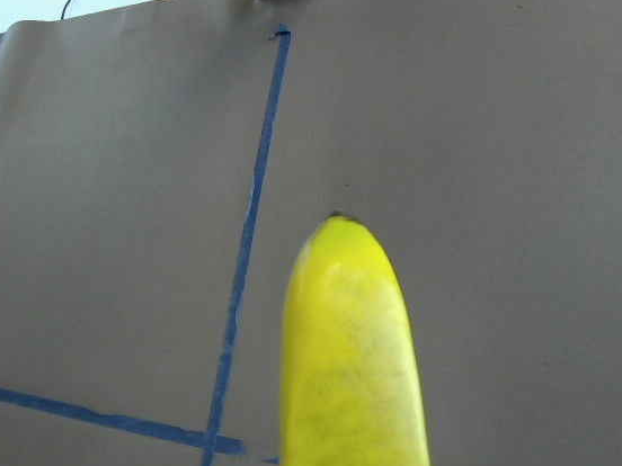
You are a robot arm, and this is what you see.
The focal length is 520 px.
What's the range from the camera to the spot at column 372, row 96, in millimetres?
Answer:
393 millimetres
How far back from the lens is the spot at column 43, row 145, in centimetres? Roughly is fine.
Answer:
52 centimetres
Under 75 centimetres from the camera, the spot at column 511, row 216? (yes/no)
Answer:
Yes
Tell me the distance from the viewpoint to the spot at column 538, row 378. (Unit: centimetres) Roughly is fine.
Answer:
29 centimetres
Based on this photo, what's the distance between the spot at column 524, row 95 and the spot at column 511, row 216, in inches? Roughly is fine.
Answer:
3 inches
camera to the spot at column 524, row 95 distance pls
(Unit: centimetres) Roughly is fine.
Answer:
35 centimetres
